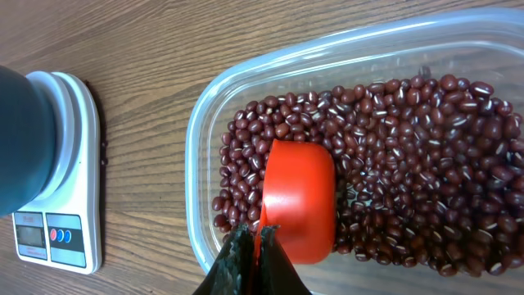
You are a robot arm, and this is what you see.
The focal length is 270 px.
Operator: Determine the lateral and vertical displacement of the end effector required to align it with the orange scoop at (299, 180) in the gripper frame. Use cm. Tell me briefly.
Robot: You'd go 1.7 cm to the right and 0.8 cm up.
Operator: Give me the depth of the orange scoop at (299, 180). Use cm. Tell me briefly.
Robot: Depth: 11.8 cm.
Operator: How big is the gap between the gripper tips and the white scale at (55, 222) in cm? Tell me briefly.
Robot: 29.9 cm.
